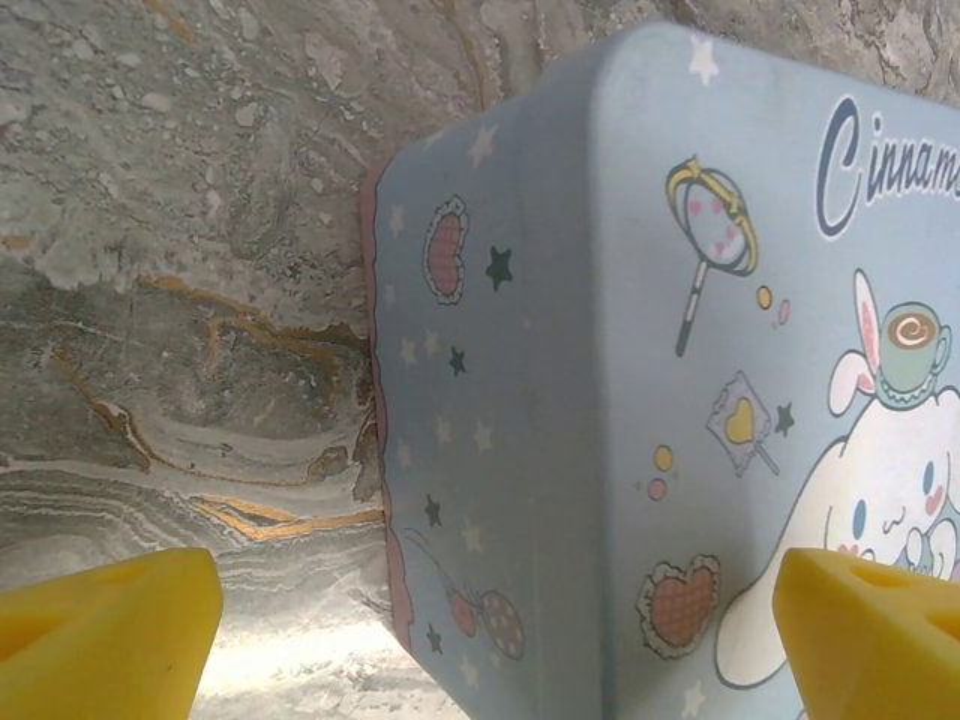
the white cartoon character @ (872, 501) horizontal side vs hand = right
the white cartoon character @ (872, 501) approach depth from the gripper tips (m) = 0.028
